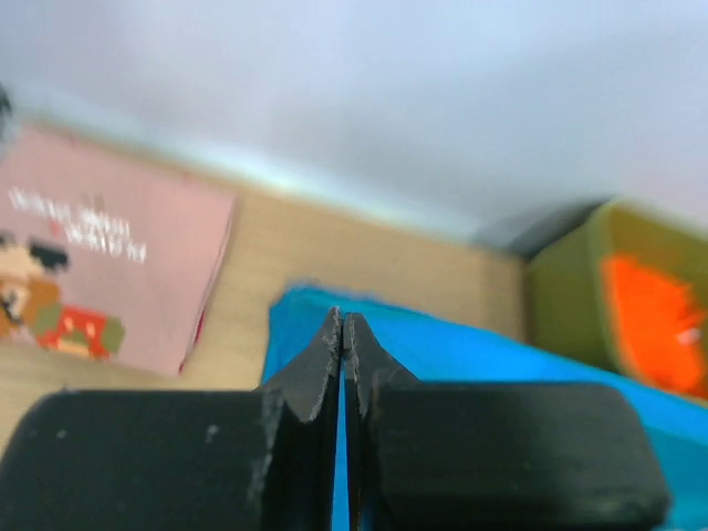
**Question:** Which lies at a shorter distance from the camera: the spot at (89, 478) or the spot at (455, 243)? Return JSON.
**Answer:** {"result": "spot at (89, 478)"}

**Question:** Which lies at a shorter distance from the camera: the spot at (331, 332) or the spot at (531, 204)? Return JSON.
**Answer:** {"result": "spot at (331, 332)"}

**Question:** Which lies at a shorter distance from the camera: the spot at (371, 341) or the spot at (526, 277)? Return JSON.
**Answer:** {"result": "spot at (371, 341)"}

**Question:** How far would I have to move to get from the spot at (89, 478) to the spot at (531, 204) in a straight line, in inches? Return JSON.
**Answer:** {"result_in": 26.9}

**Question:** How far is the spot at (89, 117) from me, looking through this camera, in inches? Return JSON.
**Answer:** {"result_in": 21.7}

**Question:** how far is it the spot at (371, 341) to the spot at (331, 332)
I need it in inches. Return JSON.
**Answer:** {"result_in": 0.5}

